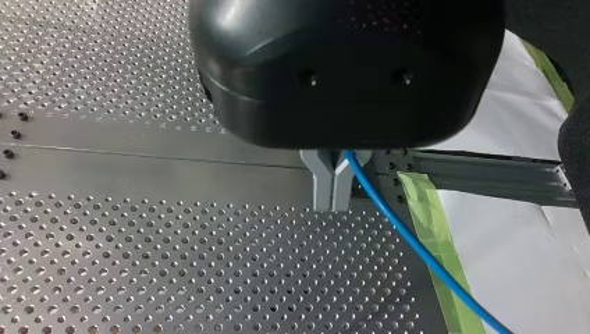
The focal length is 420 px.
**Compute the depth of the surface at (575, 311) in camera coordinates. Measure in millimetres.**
About 565 mm from the camera.

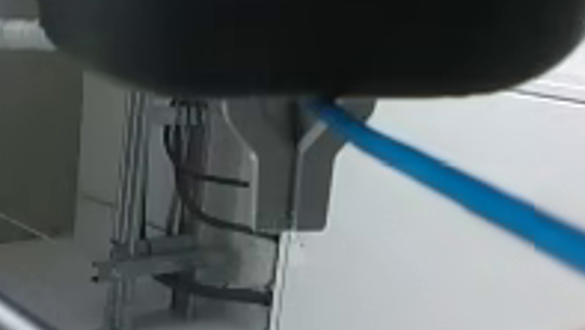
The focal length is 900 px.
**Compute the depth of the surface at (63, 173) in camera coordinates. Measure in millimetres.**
About 2639 mm from the camera.

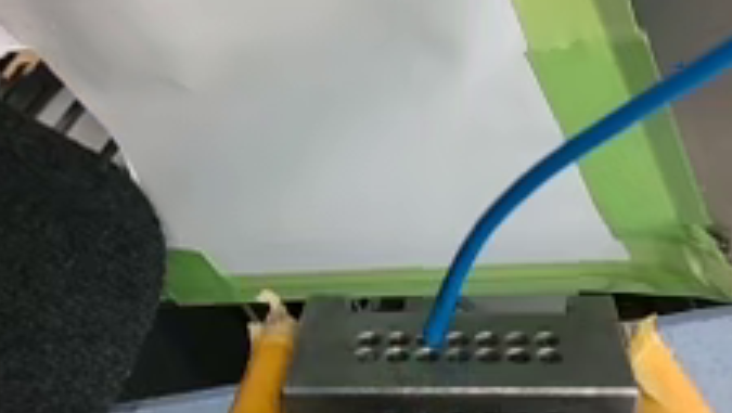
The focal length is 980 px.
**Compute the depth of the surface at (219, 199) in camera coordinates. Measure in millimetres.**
About 510 mm from the camera.

